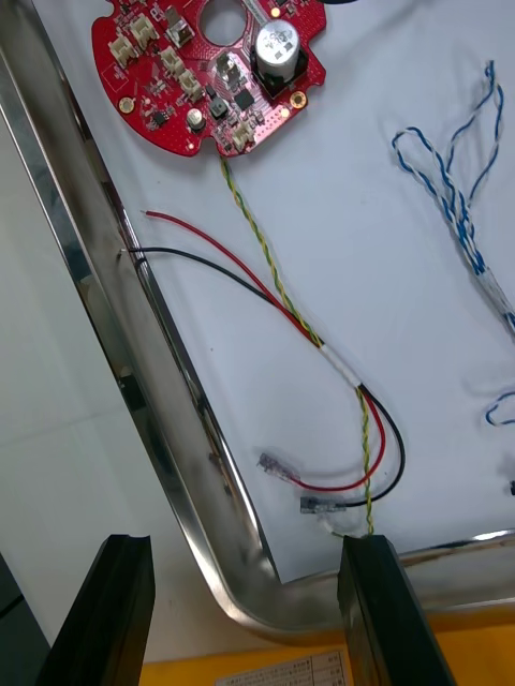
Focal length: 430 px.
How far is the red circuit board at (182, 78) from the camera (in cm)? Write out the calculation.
Actual span ≈ 8.9 cm
Endpoints: (100, 78), (324, 78)
Span in pixels = 324 - 100 = 224 px
Distance = focal length · actual span / span in pixels = 430 · 8.9 / 224 = 17.1 cm
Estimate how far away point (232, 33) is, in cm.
16.6
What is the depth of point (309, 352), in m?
0.193
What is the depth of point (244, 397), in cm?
20.4
